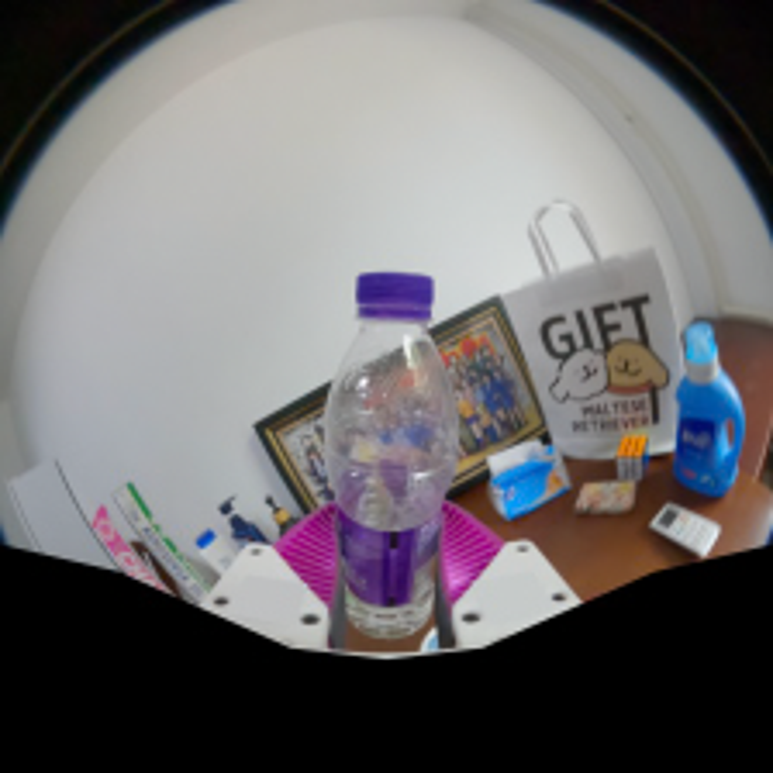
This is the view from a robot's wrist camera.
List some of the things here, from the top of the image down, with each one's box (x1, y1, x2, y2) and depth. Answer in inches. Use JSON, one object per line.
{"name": "white gift bag", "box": [504, 200, 683, 459], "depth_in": 14.7}
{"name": "framed group photo", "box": [255, 297, 545, 514], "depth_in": 24.4}
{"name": "blue tissue pack", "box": [490, 442, 569, 521], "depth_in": 18.1}
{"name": "small snack packet", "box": [576, 480, 635, 514], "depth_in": 13.1}
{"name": "dark blue pump bottle", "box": [221, 497, 269, 545], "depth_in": 20.8}

